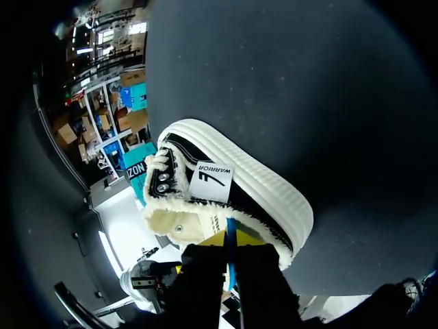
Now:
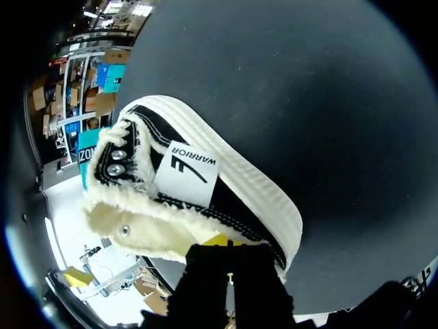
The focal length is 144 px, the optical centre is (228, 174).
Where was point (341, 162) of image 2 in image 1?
[336, 153]
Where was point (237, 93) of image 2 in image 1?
[240, 107]
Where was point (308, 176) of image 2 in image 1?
[311, 169]
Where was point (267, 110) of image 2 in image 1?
[265, 118]
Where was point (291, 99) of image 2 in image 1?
[281, 104]
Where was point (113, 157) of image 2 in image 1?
[160, 179]
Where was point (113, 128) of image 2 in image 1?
[156, 156]
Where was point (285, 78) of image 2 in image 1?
[271, 86]
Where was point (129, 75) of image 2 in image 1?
[152, 97]
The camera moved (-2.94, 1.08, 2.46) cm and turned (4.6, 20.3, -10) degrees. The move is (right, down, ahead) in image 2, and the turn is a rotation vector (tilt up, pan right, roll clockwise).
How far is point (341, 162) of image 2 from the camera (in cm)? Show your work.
Same point in image 1: (336, 153)
Lens distortion: too large to triangulate
Depth ≈ 7.0 cm
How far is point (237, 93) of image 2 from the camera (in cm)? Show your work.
Same point in image 1: (240, 107)
Lens distortion: too large to triangulate
Depth ≈ 9.8 cm
